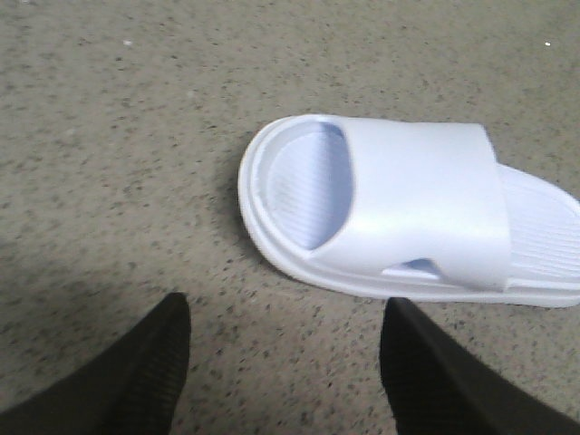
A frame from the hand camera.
am i right that pixel (273, 55) is further from camera than pixel (195, 166)
Write 1 for yes and 0 for no. 1
What's the z-distance of pixel (331, 223) from the camera? Measure in mm. Its depth is about 207 millimetres.
Quick one: depth of pixel (140, 153)? Measure in mm. Around 217 millimetres.
Say the depth of pixel (536, 218). Measure in mm. About 249 millimetres from the camera.
